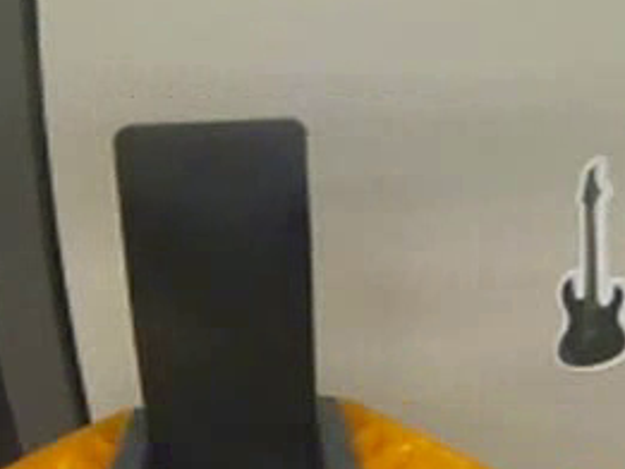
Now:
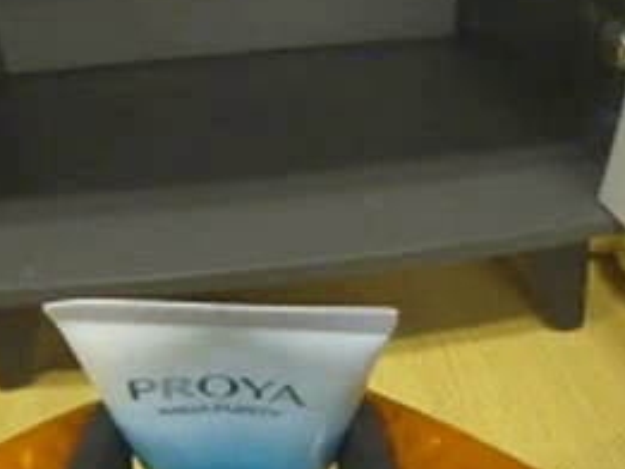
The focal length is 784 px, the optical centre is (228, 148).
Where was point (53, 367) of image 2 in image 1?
out of view
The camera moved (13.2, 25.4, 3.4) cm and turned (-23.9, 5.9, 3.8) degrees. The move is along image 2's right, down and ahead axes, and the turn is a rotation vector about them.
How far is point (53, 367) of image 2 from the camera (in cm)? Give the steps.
In image 1: out of view, so can't triangulate
Depth ~ 48.6 cm
